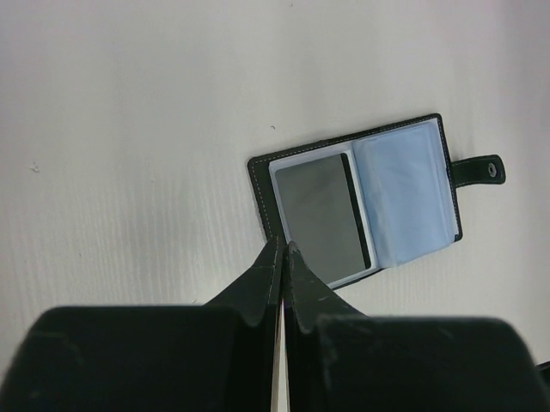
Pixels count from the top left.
(1) Looking at this photo, what's the depth of the surface at (50, 87) (m)? Reply in plain English.
Solution: Close to 0.183 m.
(2) Looking at this photo, what's the depth of the surface at (94, 266) (m)? Reply in plain English.
Solution: Close to 0.196 m.
(3) Looking at this photo, what's the depth of the surface at (93, 281) (m)? Reply in plain English.
Solution: Close to 0.196 m.
(4) Looking at this photo, what's the depth of the surface at (149, 38) (m)? Reply in plain English.
Solution: Close to 0.196 m.
(5) Looking at this photo, what's the depth of the surface at (84, 235) (m)? Reply in plain English.
Solution: Close to 0.193 m.
(6) Looking at this photo, what's the depth of the surface at (75, 101) (m)? Reply in plain English.
Solution: Close to 0.187 m.
